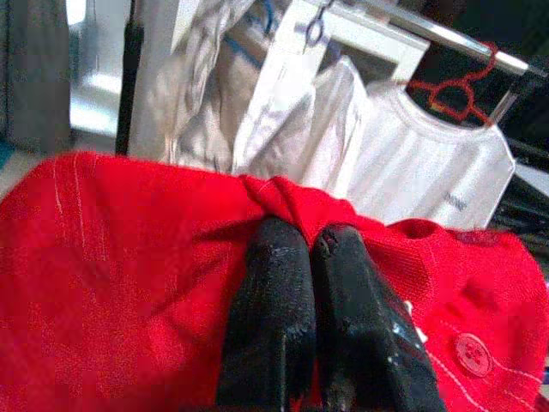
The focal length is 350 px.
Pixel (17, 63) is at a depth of 100.9 cm.
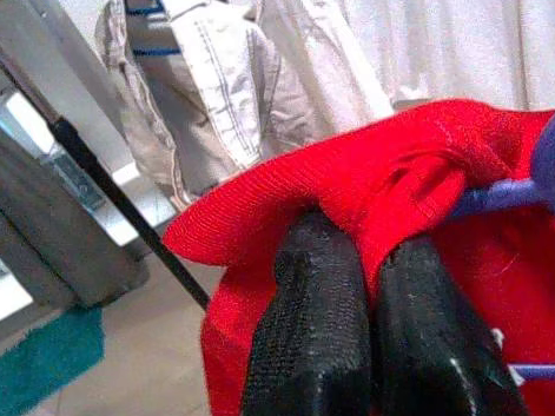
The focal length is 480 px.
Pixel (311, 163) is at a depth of 8.4 cm.
